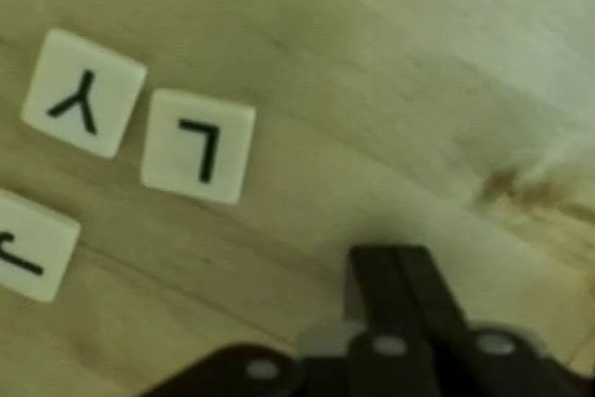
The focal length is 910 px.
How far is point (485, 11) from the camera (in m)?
0.15
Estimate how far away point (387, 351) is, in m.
0.13
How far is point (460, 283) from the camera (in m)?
0.17
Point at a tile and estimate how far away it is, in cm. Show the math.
Position in the image: (198, 128)
Endpoints: (146, 135), (248, 156)
Size in pixels = √((248 - 146)² + (156 - 135)²) = 104 px
Physical size ≈ 1.9 cm
Distance from the camera = focal length × physical size / size in pixels = 910 × 1.9 / 104 = 16.6 cm
